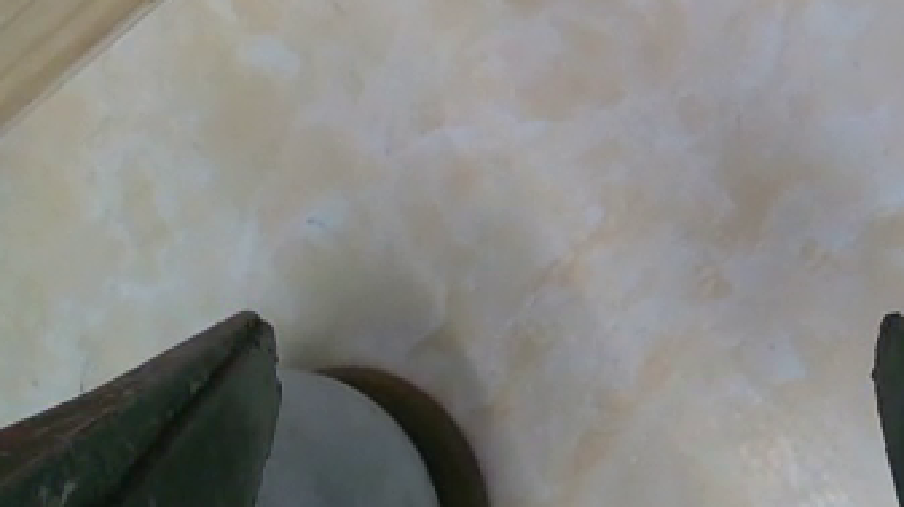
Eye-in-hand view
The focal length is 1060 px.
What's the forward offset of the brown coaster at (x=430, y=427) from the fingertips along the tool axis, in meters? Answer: 0.069 m
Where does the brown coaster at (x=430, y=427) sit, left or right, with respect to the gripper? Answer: left
